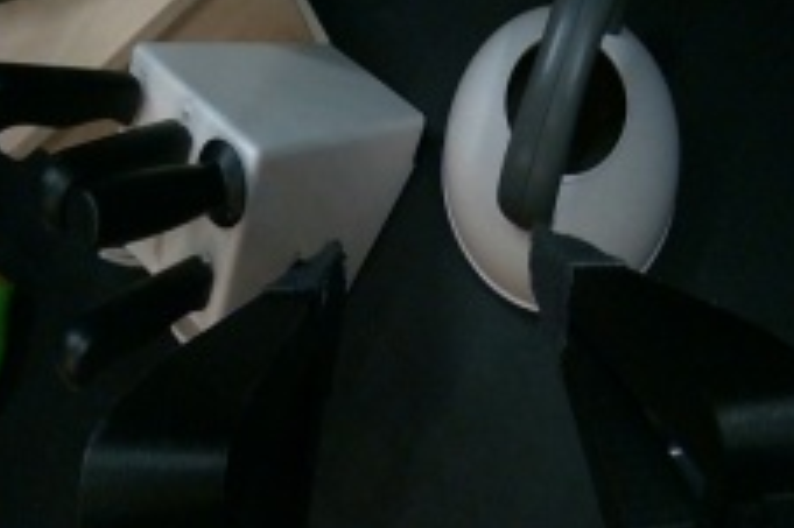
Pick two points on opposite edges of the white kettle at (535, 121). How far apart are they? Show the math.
Real size ≈ 10.7 cm
Opposite edges: (446, 143), (667, 91)
Apparent size = √((667 - 446)² + (143 - 91)²) = 227 px
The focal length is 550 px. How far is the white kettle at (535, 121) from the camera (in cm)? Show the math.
Depth = focal length × real size / apparent size = 550 × 10.7 / 227 = 25.9 cm
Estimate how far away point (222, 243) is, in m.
0.205
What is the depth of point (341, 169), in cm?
24.8
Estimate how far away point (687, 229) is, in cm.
29.1
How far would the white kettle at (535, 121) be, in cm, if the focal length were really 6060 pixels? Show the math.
Depth = focal length × real size / apparent size = 6060 × 10.7 / 227 = 285.6 cm
